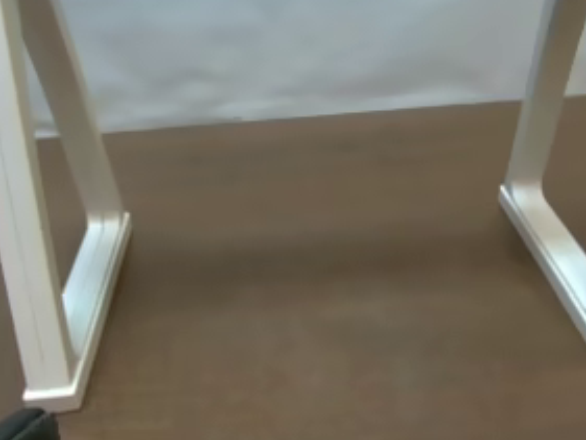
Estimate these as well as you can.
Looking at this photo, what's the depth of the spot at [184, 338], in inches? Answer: 15.0 inches.
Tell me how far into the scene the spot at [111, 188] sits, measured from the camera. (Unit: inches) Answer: 17.5 inches.
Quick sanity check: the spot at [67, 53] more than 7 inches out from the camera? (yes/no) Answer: Yes.
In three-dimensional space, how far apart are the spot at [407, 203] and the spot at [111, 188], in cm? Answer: 20.3 centimetres.
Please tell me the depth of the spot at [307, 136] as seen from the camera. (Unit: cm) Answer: 59.5 centimetres.
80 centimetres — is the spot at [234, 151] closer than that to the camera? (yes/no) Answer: Yes.
